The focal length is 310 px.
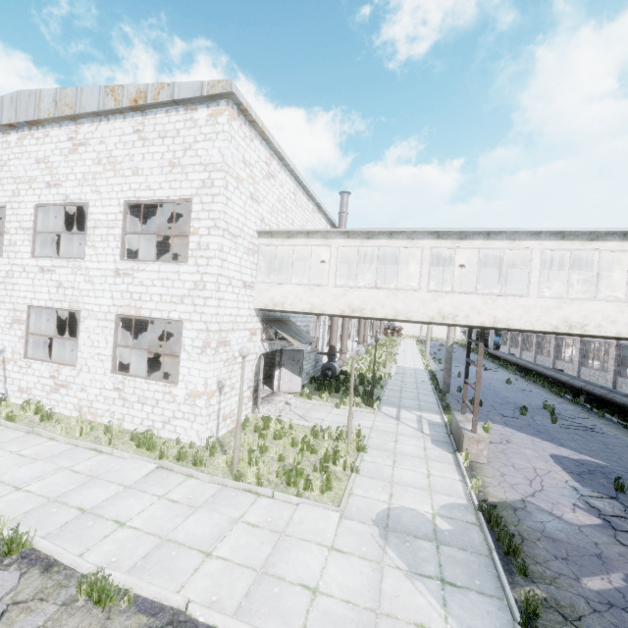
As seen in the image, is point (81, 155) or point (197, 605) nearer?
point (197, 605)

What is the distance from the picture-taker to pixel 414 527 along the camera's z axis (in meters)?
6.87

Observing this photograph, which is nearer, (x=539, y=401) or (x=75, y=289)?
(x=75, y=289)

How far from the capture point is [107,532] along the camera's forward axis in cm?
602

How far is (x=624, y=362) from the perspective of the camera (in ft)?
67.2

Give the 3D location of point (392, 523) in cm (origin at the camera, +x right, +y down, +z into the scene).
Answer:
(175, 463, 694)

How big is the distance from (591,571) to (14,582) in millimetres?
9946

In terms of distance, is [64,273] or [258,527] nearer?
[258,527]

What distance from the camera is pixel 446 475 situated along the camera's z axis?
30.6 ft

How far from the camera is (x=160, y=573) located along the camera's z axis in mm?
5199

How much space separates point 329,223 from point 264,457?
677 inches

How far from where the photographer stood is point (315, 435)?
1125 cm

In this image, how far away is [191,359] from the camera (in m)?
10.1

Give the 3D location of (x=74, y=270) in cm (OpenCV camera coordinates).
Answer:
(-892, -162, 1167)

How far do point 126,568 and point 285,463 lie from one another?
462 centimetres

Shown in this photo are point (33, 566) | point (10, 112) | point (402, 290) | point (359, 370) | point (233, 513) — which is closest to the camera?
point (33, 566)

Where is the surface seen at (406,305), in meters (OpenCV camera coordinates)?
(3.17, -0.29, 10.74)

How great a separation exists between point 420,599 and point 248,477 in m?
4.76

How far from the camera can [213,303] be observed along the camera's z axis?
9922mm

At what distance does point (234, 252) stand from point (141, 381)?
538 centimetres

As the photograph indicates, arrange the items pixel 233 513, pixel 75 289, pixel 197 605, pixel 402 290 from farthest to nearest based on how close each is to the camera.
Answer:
1. pixel 75 289
2. pixel 402 290
3. pixel 233 513
4. pixel 197 605

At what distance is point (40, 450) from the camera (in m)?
8.88

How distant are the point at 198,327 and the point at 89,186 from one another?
6.97 metres
